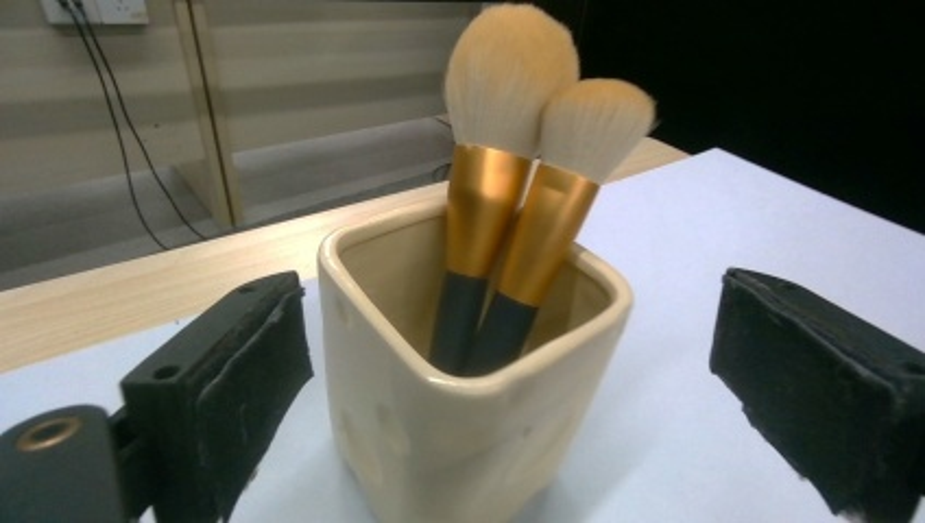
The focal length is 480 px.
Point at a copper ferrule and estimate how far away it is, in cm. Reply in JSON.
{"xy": [489, 171], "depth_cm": 16.3}
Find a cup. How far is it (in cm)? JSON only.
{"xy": [450, 441], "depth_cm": 12.4}
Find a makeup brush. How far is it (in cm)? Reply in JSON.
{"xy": [598, 114], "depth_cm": 14.8}
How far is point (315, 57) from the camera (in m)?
1.337
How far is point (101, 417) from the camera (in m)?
0.060
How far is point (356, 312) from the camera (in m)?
0.131
